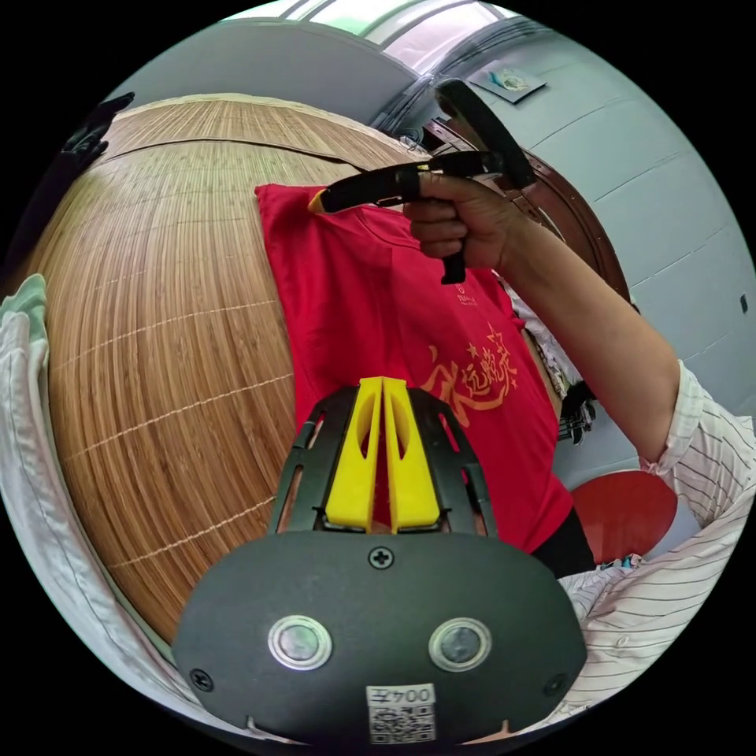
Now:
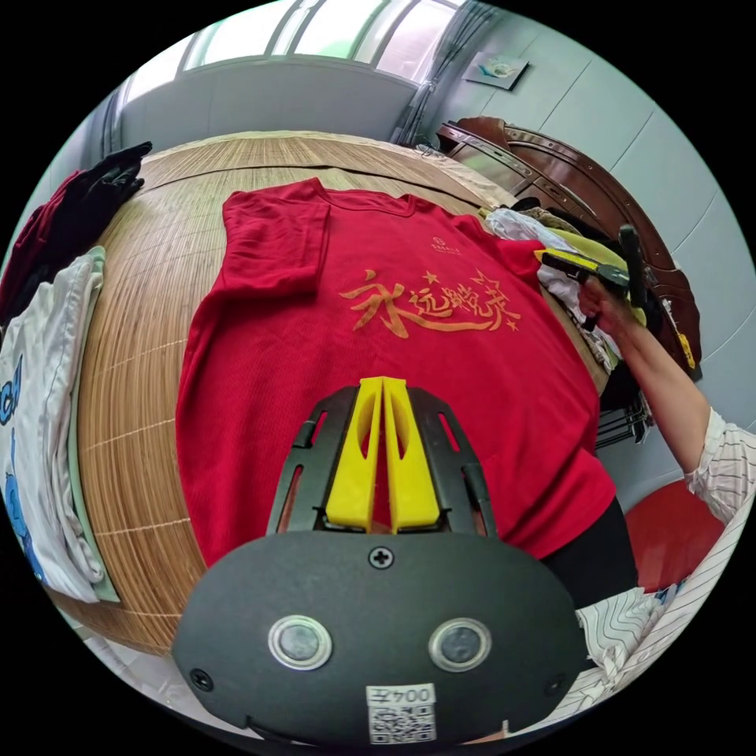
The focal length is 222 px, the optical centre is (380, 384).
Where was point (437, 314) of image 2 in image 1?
[480, 393]
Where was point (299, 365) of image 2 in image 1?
hidden
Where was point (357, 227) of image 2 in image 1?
[404, 276]
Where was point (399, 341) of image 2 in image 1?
[465, 431]
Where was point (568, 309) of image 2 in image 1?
[538, 344]
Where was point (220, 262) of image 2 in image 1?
[272, 334]
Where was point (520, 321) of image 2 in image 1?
[517, 376]
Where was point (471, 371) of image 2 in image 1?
[501, 443]
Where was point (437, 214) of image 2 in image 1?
hidden
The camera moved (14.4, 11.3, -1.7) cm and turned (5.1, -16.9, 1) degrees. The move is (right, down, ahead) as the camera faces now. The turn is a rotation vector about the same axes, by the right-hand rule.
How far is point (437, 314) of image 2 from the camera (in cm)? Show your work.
Same point in image 1: (480, 393)
Lens distortion: small
Without the rotation = (480, 393) rotated by (-5.1, 16.9, -1) degrees = (576, 414)
Shift in x = 576 - 437 = 139 px
Pixels from centre = 576 - 380 = 196 px
Depth = (focal length · move right - pixels from centre · move ahead) / shift = (222 · 14.4 - 196 · (-1.7)) / 139 = (3196.8 - (-333.2)) / 139 = 3530 / 139 = 25.4 cm
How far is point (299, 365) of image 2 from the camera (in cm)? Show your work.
Same point in image 1: hidden, so can't triangulate
Depth by eye ≈ 16.7 cm
